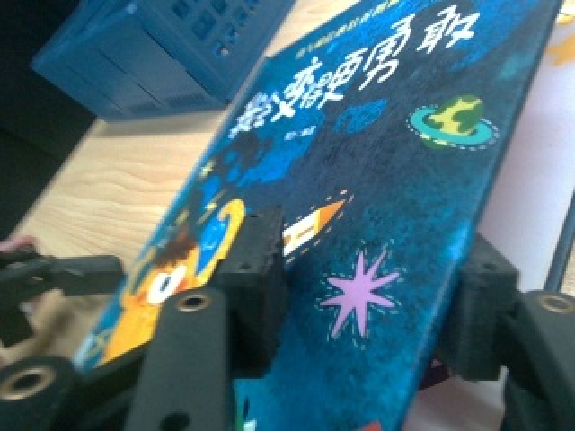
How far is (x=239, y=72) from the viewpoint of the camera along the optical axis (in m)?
0.302

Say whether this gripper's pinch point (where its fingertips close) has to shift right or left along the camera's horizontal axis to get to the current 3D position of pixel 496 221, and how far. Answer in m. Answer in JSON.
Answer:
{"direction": "right", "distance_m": 0.054}

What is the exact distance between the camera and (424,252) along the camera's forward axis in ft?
0.242

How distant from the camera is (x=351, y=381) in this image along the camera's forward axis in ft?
0.227

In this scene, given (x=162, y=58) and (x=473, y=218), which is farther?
(x=162, y=58)

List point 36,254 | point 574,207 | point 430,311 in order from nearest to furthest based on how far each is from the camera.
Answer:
point 430,311 → point 574,207 → point 36,254

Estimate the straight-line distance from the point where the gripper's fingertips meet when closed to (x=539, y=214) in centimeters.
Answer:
6.5

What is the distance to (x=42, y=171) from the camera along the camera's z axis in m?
1.065

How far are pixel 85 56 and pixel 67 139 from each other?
2.874 feet

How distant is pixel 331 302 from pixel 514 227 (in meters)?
0.078

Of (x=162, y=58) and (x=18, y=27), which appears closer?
(x=162, y=58)

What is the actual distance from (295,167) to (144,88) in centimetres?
23.9

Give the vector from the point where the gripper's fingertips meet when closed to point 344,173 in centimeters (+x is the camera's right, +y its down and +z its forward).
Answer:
(-0.1, -1.9, 0.3)

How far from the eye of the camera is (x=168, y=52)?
0.269 m

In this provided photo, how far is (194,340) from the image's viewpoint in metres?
0.062

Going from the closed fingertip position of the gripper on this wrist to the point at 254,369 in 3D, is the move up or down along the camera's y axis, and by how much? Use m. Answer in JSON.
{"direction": "down", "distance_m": 0.024}

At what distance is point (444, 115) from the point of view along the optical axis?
0.298 ft

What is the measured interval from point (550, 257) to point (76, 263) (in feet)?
0.815

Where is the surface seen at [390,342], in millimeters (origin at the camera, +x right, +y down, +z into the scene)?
(18, 22, 68)

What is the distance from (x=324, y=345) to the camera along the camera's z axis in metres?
0.079

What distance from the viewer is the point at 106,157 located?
41.8 centimetres

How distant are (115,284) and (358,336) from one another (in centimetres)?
21.2

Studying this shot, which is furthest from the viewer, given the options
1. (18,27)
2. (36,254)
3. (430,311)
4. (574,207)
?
(18,27)

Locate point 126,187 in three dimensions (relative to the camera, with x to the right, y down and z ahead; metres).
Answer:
(-0.135, -0.024, 0.341)

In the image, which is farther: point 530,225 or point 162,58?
point 162,58

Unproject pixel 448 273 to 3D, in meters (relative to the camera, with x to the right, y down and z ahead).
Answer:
(0.029, 0.010, 0.068)

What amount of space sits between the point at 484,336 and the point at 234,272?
0.048 metres
